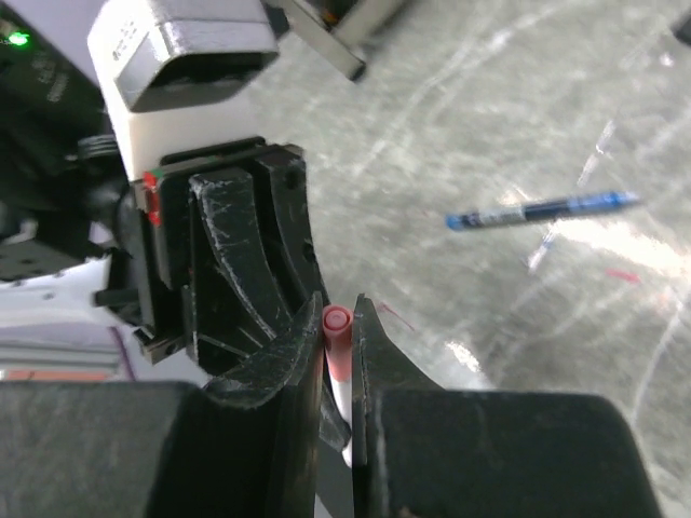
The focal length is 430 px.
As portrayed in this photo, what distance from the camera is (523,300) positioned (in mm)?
270

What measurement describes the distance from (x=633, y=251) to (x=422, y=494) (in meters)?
0.257

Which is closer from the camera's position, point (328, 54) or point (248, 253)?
point (248, 253)

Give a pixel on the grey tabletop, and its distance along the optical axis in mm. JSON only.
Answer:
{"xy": [572, 231], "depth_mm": 260}

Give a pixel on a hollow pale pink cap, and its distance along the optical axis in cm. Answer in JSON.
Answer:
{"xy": [335, 319], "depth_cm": 12.2}

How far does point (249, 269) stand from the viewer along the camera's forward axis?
6.39 inches

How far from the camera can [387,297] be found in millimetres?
346

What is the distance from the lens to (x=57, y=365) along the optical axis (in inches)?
24.28

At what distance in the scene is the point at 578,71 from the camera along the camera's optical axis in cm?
28.1

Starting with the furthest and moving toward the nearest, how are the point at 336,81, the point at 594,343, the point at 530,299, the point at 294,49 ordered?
the point at 294,49 > the point at 336,81 > the point at 530,299 > the point at 594,343

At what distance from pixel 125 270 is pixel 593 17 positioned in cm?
39.3

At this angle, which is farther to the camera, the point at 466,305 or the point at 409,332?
the point at 409,332

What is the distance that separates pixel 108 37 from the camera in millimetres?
123

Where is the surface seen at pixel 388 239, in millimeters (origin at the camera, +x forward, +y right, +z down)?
(360, 29, -15)

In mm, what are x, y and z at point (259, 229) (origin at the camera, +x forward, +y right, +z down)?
(178, -39, -12)

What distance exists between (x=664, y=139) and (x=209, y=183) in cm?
24.7

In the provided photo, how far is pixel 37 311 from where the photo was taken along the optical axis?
33.7 cm

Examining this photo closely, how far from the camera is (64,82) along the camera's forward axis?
0.175 m

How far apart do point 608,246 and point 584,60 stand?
0.130 m
